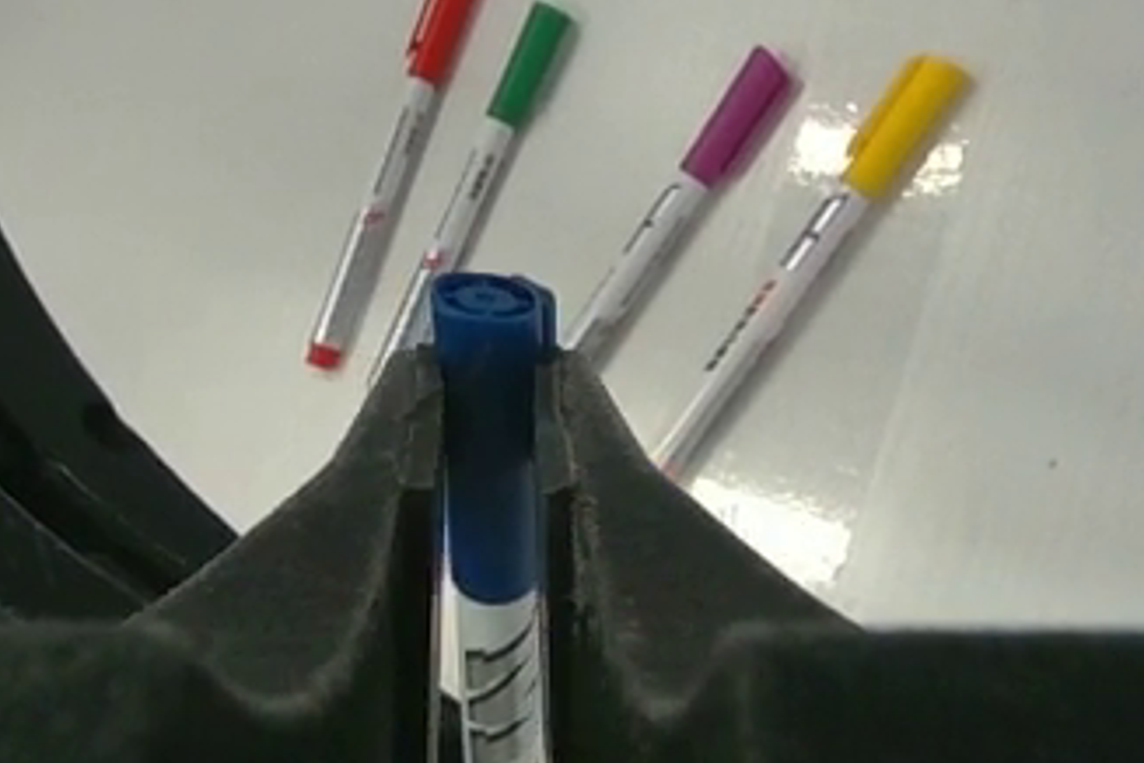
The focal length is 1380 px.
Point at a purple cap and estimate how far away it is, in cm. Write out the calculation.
Location: (739, 120)
Opposite edges: (700, 182), (776, 61)
Apparent span = sqrt((776 - 700)^2 + (182 - 61)^2) = 143 px
Real span: about 4.0 cm
Distance from the camera = focal length * real span / apparent span = 1380 * 4.0 / 143 = 38.6 cm
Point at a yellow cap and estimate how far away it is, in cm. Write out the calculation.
Location: (925, 85)
Opposite edges: (856, 186), (947, 62)
Apparent span = sqrt((947 - 856)^2 + (186 - 62)^2) = 154 px
Real span: about 4.0 cm
Distance from the camera = focal length * real span / apparent span = 1380 * 4.0 / 154 = 35.8 cm
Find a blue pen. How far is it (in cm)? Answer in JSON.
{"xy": [491, 323], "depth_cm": 14.0}
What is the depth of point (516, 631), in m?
0.16
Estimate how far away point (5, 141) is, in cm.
59.1
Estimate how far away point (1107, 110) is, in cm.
33.8
